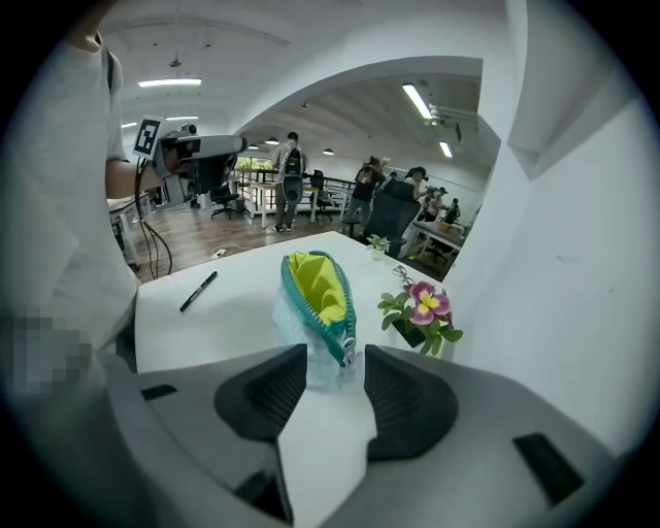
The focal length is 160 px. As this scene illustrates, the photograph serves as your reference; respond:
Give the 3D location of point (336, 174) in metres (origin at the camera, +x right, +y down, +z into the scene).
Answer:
(0.158, -3.698, 5.633)

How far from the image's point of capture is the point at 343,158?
17.516 feet

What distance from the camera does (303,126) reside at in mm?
4381

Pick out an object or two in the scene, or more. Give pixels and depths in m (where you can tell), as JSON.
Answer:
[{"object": "pen", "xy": [199, 291], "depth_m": 0.308}, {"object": "pouch", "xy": [318, 291]}]

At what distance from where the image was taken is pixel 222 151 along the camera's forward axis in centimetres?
15.7

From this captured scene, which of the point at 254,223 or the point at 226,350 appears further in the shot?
the point at 254,223

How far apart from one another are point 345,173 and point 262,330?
6462mm

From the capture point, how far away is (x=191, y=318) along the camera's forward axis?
0.820 ft

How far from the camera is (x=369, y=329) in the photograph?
316 mm

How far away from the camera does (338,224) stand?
3.73 meters

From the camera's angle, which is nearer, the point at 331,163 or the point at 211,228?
the point at 211,228

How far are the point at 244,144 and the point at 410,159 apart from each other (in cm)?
648.0

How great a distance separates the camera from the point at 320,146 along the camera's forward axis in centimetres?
538.7

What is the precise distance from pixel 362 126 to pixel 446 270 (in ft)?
18.46

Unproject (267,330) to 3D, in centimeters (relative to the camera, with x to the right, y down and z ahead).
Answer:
(-12.4, 11.9, 27.3)

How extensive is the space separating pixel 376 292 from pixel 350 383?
0.26 m

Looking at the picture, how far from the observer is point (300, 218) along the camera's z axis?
358.9 centimetres

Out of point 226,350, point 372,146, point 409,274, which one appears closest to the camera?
point 226,350
